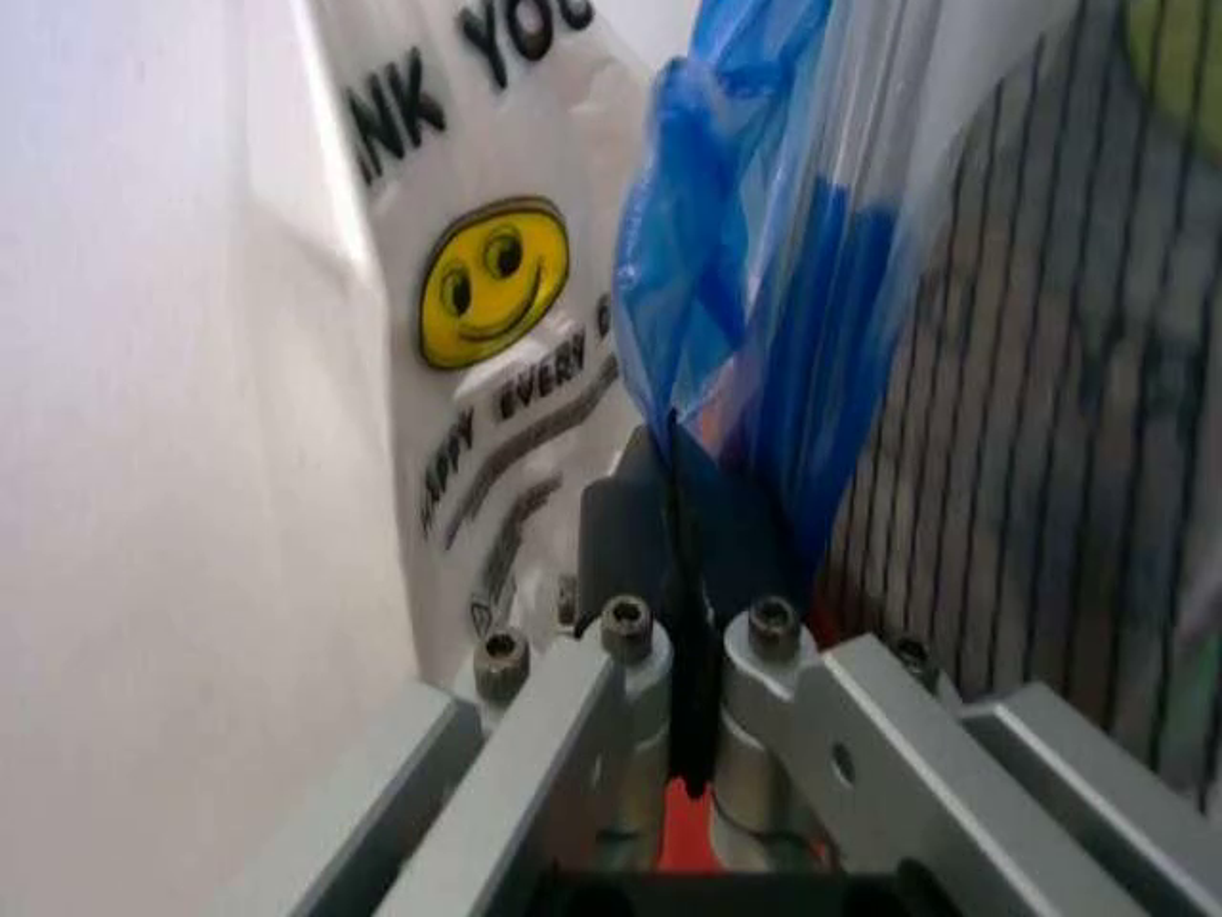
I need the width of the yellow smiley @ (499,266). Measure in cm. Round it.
8
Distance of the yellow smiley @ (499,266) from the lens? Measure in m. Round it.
0.37
